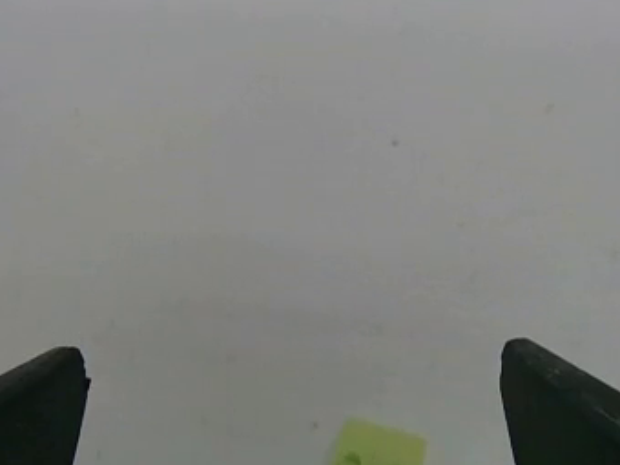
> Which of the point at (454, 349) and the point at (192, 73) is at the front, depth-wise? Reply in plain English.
I'd say the point at (454, 349).
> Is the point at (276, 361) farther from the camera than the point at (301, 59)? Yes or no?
no
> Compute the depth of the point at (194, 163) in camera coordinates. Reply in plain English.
About 36.1 centimetres from the camera.
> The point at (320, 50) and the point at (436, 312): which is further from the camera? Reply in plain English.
Probably the point at (320, 50).
